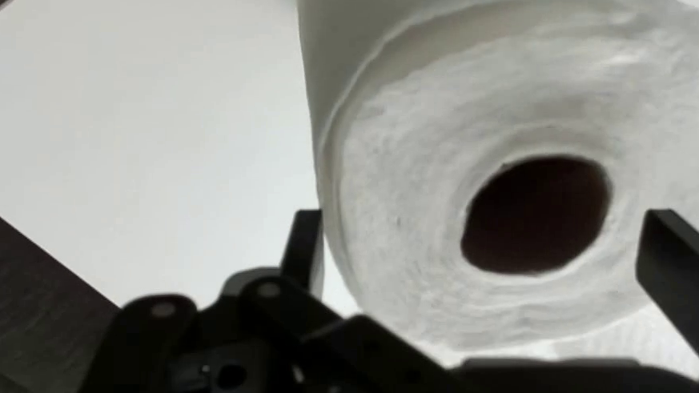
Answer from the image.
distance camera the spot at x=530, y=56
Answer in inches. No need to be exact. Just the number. 6
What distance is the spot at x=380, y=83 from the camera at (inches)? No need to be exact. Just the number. 6
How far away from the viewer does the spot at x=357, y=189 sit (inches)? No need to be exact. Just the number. 6
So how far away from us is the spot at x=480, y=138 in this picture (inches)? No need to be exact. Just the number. 6
